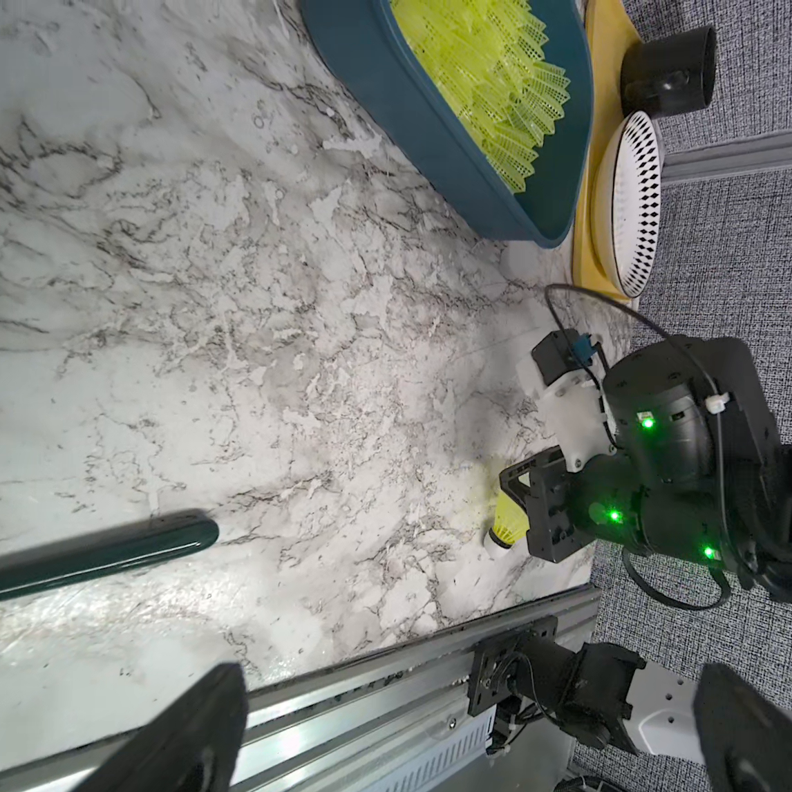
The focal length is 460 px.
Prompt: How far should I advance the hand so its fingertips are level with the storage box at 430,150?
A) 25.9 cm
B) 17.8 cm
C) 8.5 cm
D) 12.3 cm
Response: A) 25.9 cm

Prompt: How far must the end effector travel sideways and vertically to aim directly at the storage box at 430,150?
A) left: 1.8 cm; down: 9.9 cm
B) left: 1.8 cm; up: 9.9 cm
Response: B) left: 1.8 cm; up: 9.9 cm

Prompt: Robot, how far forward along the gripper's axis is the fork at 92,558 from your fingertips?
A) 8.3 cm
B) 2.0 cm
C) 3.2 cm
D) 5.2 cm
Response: A) 8.3 cm

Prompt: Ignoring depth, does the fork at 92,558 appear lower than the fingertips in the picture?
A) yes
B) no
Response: B) no

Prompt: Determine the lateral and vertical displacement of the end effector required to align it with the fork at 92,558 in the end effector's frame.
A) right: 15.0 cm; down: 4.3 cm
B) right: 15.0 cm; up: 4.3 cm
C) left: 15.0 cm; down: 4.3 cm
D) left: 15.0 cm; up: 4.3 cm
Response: C) left: 15.0 cm; down: 4.3 cm

